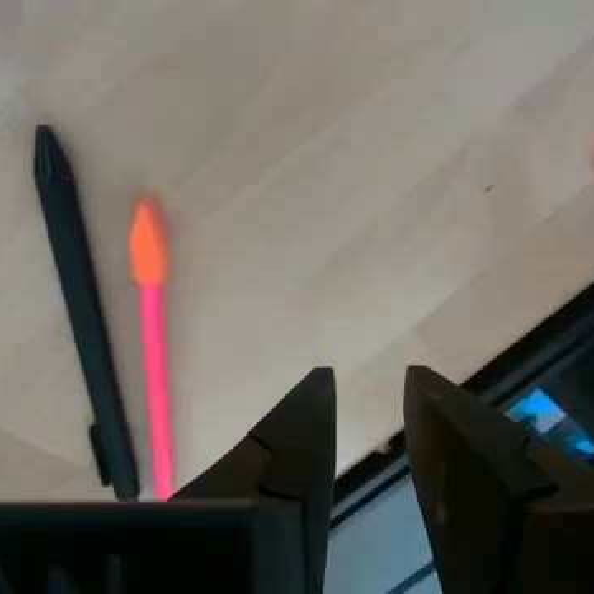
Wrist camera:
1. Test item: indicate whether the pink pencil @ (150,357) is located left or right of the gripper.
left
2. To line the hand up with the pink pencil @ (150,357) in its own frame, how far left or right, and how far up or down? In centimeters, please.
6.7 to the left / 2.5 down
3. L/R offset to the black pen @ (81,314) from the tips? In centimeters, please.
8.3 to the left
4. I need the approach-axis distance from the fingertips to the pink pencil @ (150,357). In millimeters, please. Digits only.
69
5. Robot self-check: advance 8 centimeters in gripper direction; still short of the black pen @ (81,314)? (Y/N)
N
